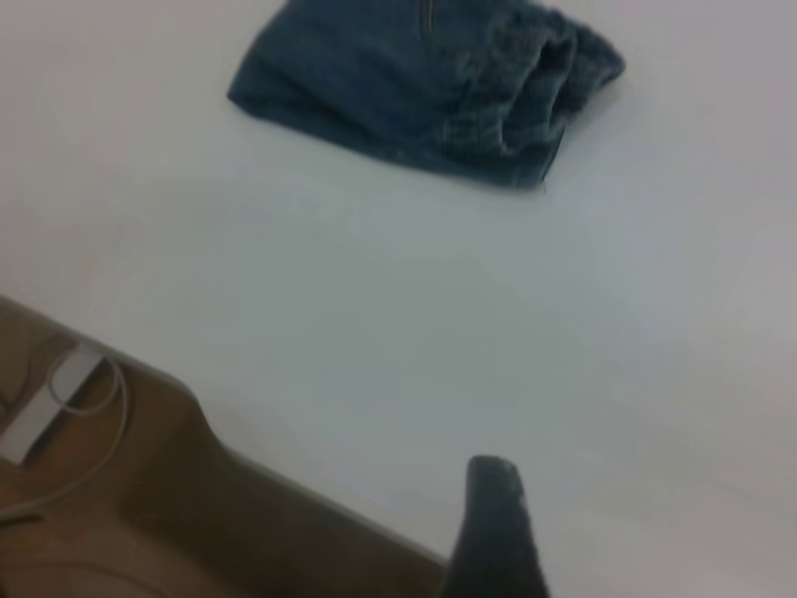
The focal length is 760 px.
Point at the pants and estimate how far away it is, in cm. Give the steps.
Position in the image: (425, 89)
Edge pixels: (256, 38), (582, 108)
Apparent span = √((582 - 256)² + (108 - 38)²) = 333 px
Real span ≈ 26.9 cm
Distance from the camera = focal length · real span / apparent span = 760 · 26.9 / 333 = 61.4 cm
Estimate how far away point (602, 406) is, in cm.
46.8
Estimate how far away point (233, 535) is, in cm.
127.7
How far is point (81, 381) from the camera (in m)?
1.436
